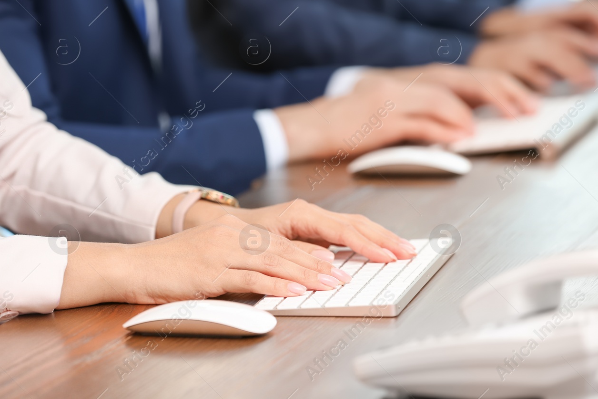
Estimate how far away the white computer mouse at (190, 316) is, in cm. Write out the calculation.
Endpoints: (130, 318), (276, 323)
Actual span ≈ 10.7 cm
Span in the image = √((276 − 130)² + (323 − 318)²) = 146 px
Focal length ≈ 2130 px
Distance = focal length × actual span / span in the image = 2130 × 10.7 / 146 = 156.1 cm
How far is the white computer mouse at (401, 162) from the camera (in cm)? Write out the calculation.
Endpoints: (350, 162), (471, 164)
Actual span ≈ 10.9 cm
Span in the image = √((471 − 350)² + (164 − 162)²) = 121 px
Distance = focal length × actual span / span in the image = 2130 × 10.9 / 121 = 191.9 cm
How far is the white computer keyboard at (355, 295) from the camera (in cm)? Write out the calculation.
Endpoints: (254, 306), (450, 256)
Actual span ≈ 15.3 cm
Span in the image = √((450 − 254)² + (306 − 256)²) = 202 px
Distance = focal length × actual span / span in the image = 2130 × 15.3 / 202 = 161.3 cm
